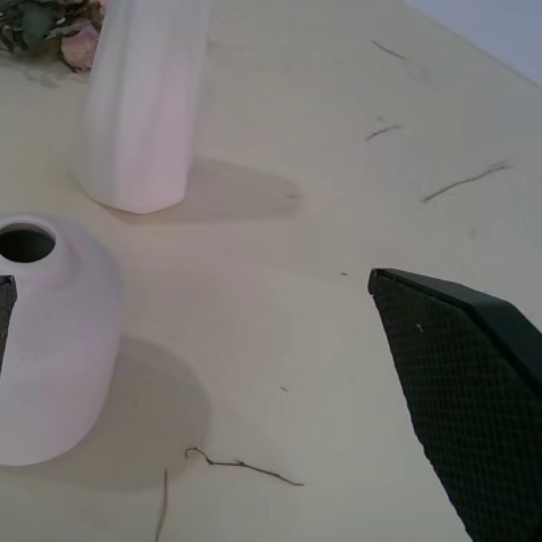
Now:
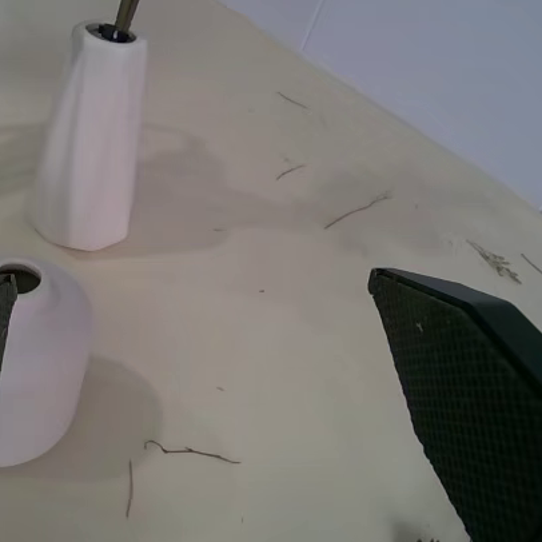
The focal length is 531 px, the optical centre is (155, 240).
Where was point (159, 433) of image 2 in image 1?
[205, 439]
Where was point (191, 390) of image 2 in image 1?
[248, 387]
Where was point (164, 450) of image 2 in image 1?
[210, 461]
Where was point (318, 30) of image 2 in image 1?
out of view
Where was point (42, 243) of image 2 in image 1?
[85, 200]
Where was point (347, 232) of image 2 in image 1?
[450, 207]
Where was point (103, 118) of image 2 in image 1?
[160, 49]
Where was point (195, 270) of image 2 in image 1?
[263, 241]
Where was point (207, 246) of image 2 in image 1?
[279, 214]
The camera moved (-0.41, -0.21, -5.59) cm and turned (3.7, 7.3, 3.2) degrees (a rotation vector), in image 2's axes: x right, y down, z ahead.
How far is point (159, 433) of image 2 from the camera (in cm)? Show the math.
Same point in image 1: (205, 439)
Lens distortion: small
With the camera's turn undone = (205, 439) rotated by (-3.7, -7.3, -3.2) degrees = (150, 477)
Parallax in y = 477 - 433 = 44 px
Pixels from centre = 477 - 240 = 237 px
Depth = (focal length * move down - pixels from centre * move ahead) / parallax = (531 * (-0.21) - 237 * (-5.59)) / 44 = (-111.51 - (-1324.83)) / 44 = 1213.32 / 44 = 27.6 cm
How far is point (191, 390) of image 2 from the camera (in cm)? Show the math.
Same point in image 1: (248, 387)
Lens distortion: small
With the camera's turn undone = (248, 387) rotated by (-3.7, -7.3, -3.2) degrees = (190, 419)
Parallax in y = 419 - 390 = 29 px
Pixels from centre = 419 - 240 = 179 px
Depth = (focal length * move down - pixels from centre * move ahead) / parallax = (531 * (-0.21) - 179 * (-5.59)) / 29 = (-111.51 - (-1000.61)) / 29 = 889.1 / 29 = 30.7 cm
